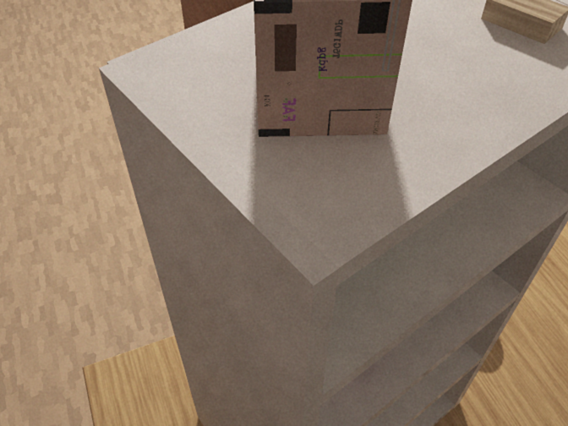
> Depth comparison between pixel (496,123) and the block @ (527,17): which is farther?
the block @ (527,17)
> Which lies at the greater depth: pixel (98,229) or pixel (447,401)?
pixel (98,229)
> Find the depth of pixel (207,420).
about 69.7 cm
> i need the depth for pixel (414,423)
about 74.3 cm
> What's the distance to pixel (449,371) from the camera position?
about 64.7 cm
